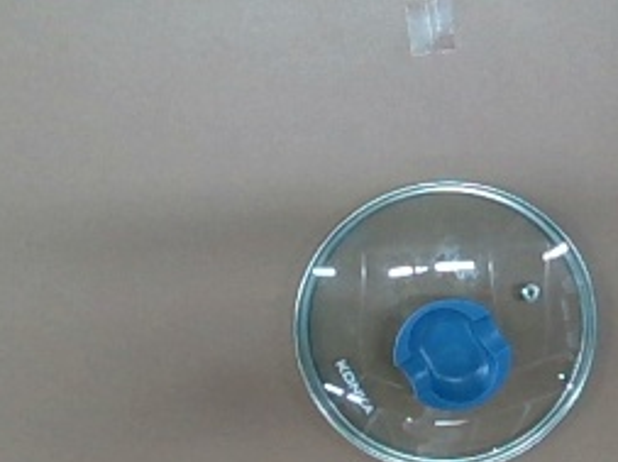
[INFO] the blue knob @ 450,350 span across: 5 centimetres.
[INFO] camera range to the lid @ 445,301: 49 centimetres.
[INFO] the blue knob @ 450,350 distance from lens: 49 centimetres.
